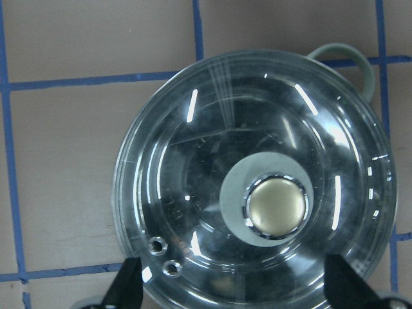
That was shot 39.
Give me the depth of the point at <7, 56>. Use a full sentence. In this image, the depth of the point at <7, 56> is roughly 14.3 inches.
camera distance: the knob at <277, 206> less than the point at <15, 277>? Yes.
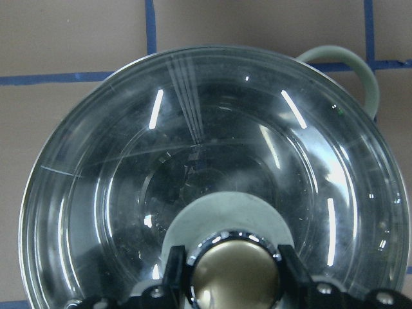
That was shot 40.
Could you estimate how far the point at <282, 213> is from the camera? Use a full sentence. The point at <282, 213> has a depth from the camera of 8.8 inches.
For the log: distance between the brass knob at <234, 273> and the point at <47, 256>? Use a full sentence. From the brass knob at <234, 273> to the point at <47, 256> it is 4.9 inches.
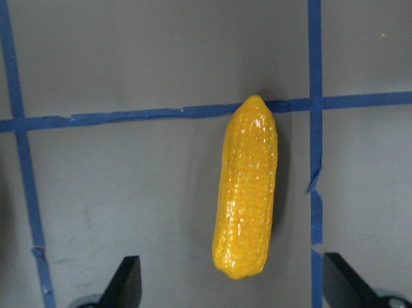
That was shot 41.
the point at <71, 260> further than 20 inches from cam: No.
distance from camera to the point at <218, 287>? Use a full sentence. The z-distance from the camera to the point at <218, 287> is 9.7 inches.
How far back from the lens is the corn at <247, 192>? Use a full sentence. As far as I can tell, the corn at <247, 192> is 8.0 inches from the camera.
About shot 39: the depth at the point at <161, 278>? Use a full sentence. From where the picture was taken, the point at <161, 278> is about 10.4 inches away.
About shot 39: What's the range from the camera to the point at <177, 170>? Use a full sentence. Along the camera's viewing axis, the point at <177, 170> is 11.2 inches out.
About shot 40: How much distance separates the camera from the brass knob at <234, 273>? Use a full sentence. The scene depth at the brass knob at <234, 273> is 5.0 inches.
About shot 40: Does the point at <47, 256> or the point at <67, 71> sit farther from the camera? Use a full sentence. Comparing the point at <47, 256> with the point at <67, 71>, the object at greater depth is the point at <67, 71>.
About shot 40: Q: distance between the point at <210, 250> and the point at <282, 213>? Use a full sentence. Measured point to point, the point at <210, 250> and the point at <282, 213> are 4.3 inches apart.
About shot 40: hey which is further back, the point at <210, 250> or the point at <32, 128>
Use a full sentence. Of the pair the point at <210, 250> and the point at <32, 128>, the one farther out is the point at <32, 128>.
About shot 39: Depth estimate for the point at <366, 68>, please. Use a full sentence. Looking through the camera, the point at <366, 68> is about 15.0 inches away.
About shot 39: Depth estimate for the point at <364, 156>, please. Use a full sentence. The point at <364, 156> has a depth from the camera of 10.3 inches.
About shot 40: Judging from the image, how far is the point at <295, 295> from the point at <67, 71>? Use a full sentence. The direct distance between the point at <295, 295> and the point at <67, 71> works out to 11.7 inches.
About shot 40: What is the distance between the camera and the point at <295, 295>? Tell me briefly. The scene depth at the point at <295, 295> is 4.7 inches.
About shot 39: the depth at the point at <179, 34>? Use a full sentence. The camera sees the point at <179, 34> at a depth of 14.7 inches.
